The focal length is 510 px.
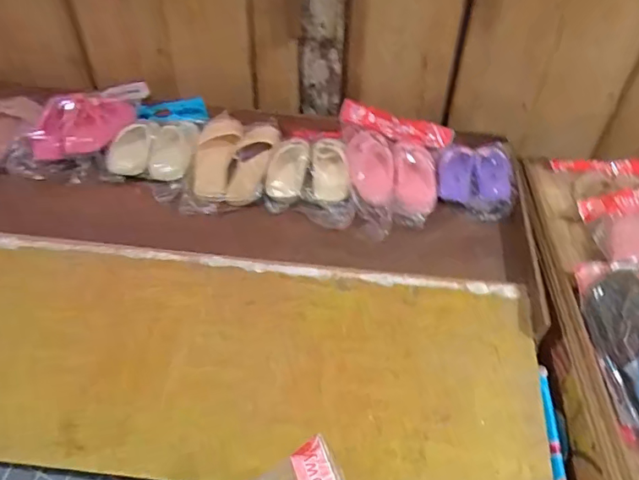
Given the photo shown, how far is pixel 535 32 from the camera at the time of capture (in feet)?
3.546

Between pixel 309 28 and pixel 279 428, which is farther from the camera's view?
pixel 309 28

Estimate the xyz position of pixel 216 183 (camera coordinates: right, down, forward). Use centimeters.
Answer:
(-23.2, -12.7, 116.4)

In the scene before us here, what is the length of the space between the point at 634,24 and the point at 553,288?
0.613 metres

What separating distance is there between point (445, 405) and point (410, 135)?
0.628 metres

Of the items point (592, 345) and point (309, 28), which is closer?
point (592, 345)

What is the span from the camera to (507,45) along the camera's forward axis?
111.1 cm

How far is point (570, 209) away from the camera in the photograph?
1066mm

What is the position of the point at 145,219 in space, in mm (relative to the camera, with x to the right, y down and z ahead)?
(-347, -42, 1035)

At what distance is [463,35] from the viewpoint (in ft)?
3.771

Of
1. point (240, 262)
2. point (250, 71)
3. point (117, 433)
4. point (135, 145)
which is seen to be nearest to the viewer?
point (117, 433)

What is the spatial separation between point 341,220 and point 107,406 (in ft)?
1.724

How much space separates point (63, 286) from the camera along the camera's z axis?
90.9 cm

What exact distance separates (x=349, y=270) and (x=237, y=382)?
0.928 feet

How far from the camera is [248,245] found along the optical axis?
1.026 metres

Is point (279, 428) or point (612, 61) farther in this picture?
point (612, 61)

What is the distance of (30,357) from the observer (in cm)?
82.0

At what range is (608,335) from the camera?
2.746ft

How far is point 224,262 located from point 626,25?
970 mm

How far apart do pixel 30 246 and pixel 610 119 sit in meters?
1.286

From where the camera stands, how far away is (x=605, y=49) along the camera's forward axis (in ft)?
3.585

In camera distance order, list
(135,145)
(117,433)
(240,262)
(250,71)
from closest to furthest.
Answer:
1. (117,433)
2. (240,262)
3. (135,145)
4. (250,71)

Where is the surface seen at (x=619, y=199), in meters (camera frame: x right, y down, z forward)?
(0.592, -0.079, 0.988)
